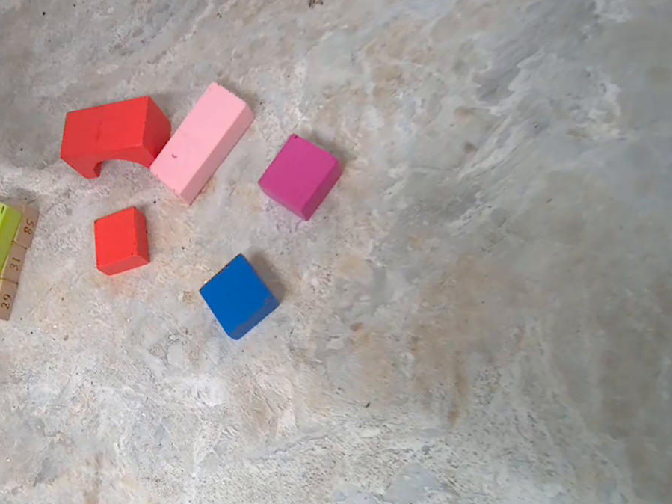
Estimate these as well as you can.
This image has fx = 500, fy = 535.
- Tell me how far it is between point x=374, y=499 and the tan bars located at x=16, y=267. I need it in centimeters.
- 26.0 cm
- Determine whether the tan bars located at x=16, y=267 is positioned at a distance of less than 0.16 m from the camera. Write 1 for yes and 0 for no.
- 0
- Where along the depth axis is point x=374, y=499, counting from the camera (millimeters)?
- 235 mm
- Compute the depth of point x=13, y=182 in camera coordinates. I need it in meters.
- 0.329 m
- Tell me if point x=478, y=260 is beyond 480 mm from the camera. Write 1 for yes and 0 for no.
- 0
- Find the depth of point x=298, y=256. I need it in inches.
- 10.9 in
